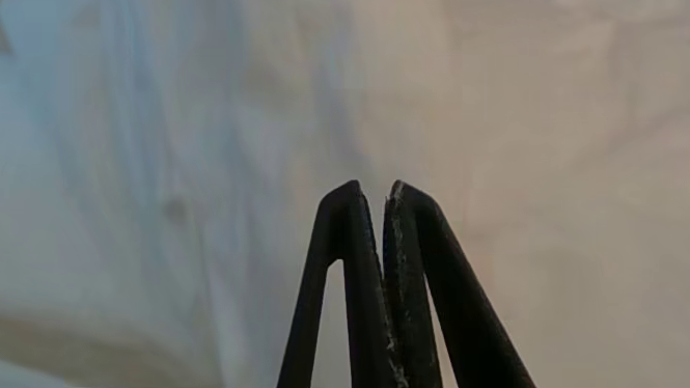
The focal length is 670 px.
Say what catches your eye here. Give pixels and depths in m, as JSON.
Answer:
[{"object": "draped duvet", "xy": [601, 114], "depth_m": 0.411}]

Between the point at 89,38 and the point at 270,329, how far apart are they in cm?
24.6

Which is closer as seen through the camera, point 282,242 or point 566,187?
point 282,242

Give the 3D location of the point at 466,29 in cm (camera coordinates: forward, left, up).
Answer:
(44.6, -7.9, 10.7)

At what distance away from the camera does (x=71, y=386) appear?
1.962 feet

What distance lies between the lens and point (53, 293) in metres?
0.44

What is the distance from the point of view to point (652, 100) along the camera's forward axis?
1.372ft

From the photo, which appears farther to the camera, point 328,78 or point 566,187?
point 566,187

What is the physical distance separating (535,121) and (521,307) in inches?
4.43

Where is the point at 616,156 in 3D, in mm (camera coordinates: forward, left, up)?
(395, -159, 22)

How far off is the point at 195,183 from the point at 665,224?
264 millimetres

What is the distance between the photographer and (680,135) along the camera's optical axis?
1.326ft

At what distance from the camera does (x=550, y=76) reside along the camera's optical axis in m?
0.43

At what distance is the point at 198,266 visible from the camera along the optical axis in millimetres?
335

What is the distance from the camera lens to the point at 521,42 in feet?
1.46

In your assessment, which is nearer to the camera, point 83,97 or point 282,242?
point 282,242

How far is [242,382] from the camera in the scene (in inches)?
11.65

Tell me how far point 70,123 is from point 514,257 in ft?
0.95
